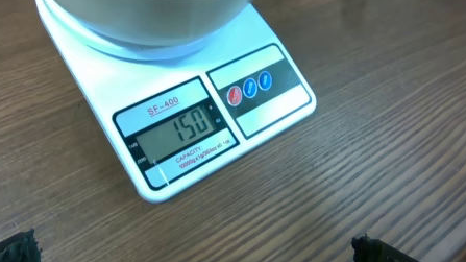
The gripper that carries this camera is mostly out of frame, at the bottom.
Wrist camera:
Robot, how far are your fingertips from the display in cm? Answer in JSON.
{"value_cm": 13.3}
